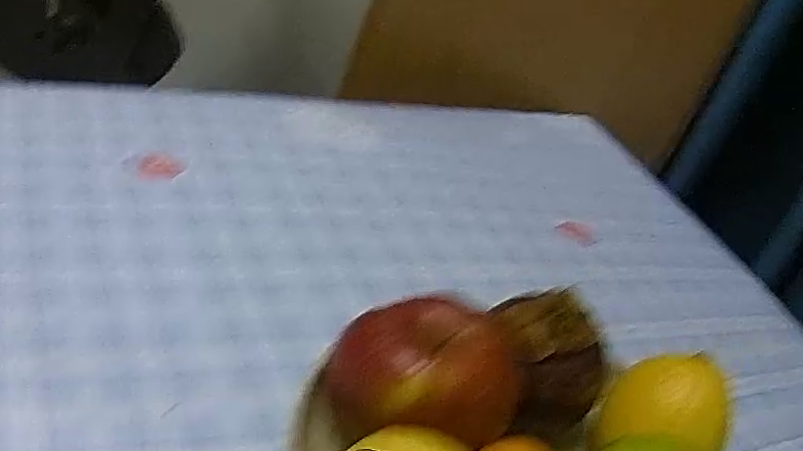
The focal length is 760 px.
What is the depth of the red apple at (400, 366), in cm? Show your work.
Actual size ≈ 6.0 cm
Opposite edges: (327, 361), (521, 376)
Size in pixels = √((521 − 327)² + (376 − 361)²) = 195 px
Distance from the camera = focal length × actual size / size in pixels = 760 × 6.0 / 195 = 23.4 cm
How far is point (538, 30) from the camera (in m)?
0.60
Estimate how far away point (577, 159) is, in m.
0.50
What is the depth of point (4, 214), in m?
0.28
